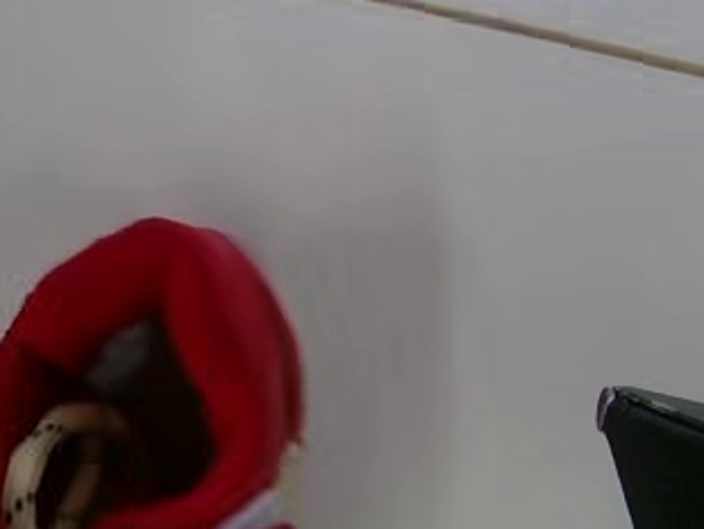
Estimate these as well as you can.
camera to the surface at (105, 446) distance pls
14.2 centimeters.
Which is at a greater distance from the camera, the surface at (87, 323) or the surface at (69, 51)?
The surface at (69, 51).
What is the distance between the camera and the surface at (466, 330)?
17.7 centimeters.
How far does the surface at (528, 55) lie from the point of view of this shot?
19.3 centimeters.
How far away does the surface at (30, 366) sit from the point where this was shot?
14.4 centimeters.
